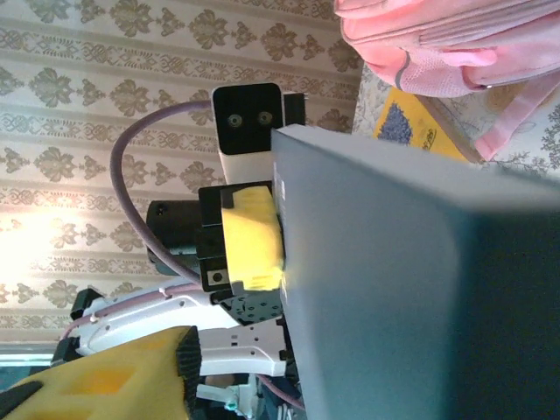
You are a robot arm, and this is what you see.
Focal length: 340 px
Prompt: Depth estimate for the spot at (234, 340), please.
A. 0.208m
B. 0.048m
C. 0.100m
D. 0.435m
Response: D. 0.435m

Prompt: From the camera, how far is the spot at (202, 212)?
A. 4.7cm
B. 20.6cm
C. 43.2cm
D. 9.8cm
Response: B. 20.6cm

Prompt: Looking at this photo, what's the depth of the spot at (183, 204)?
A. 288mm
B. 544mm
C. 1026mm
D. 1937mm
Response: A. 288mm

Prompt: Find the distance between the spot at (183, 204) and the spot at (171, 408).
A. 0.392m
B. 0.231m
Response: B. 0.231m

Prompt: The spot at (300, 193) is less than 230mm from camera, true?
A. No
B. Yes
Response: B. Yes

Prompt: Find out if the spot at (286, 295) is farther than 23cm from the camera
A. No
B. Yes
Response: A. No

